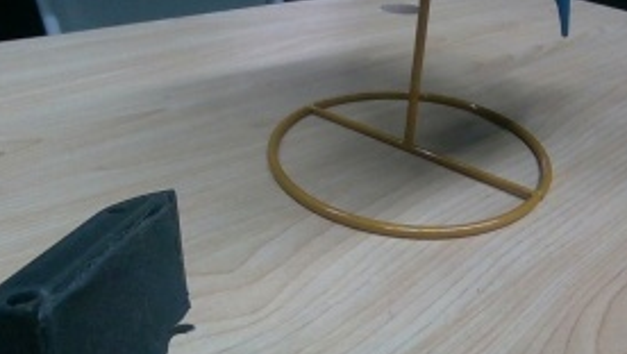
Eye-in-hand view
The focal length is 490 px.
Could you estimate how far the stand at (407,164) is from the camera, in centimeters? 27.2 centimeters
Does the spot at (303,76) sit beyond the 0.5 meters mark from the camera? no
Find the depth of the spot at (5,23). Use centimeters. 156.9 centimeters
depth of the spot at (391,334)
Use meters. 0.173 meters
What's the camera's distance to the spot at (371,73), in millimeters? 389 millimeters
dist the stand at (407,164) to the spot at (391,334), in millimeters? 120 millimeters
